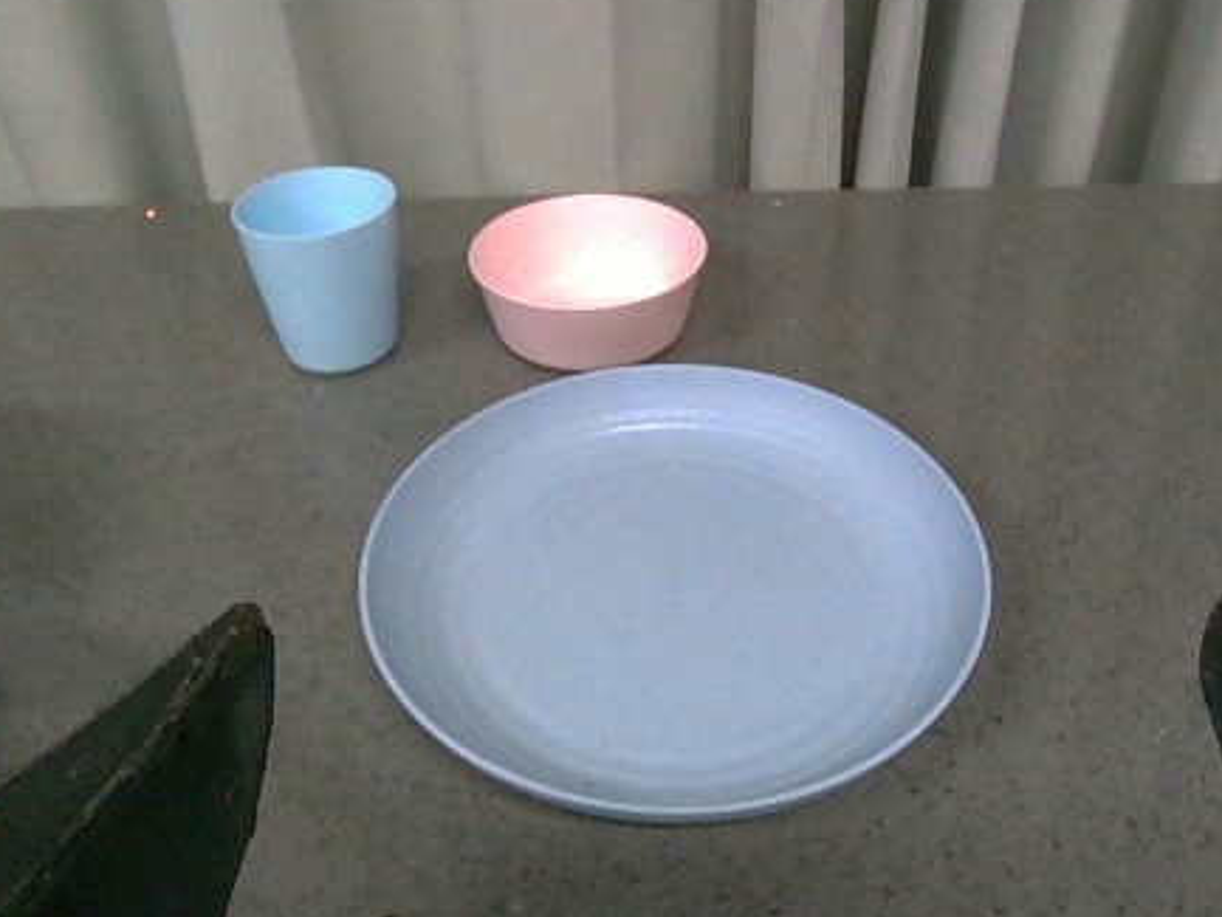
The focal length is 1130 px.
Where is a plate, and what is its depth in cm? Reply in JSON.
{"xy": [670, 591], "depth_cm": 41.2}
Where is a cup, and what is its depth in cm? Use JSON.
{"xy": [337, 300], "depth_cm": 51.7}
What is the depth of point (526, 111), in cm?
68.0
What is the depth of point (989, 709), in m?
0.371
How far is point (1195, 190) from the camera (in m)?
0.709
